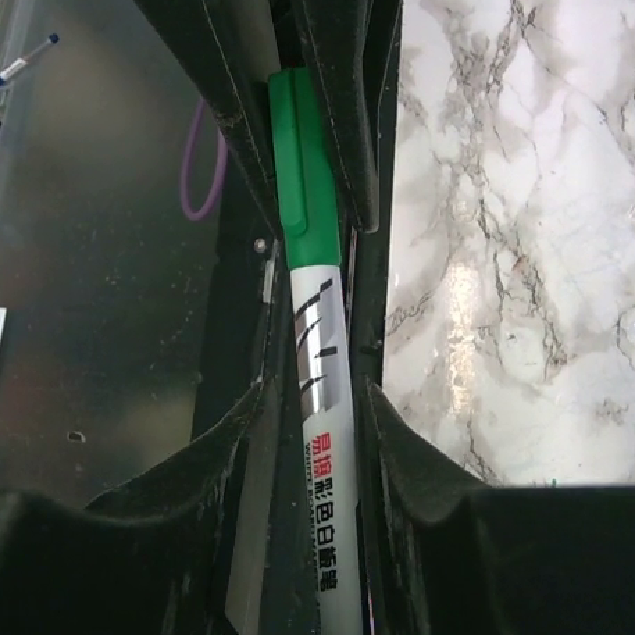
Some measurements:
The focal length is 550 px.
Question: Let's figure out how wide the green cap is. Report lengths in centimetres. Digits only.
Answer: 1.0

Question: how long the green cap is (centimetres)? Digits only.
Answer: 3.8

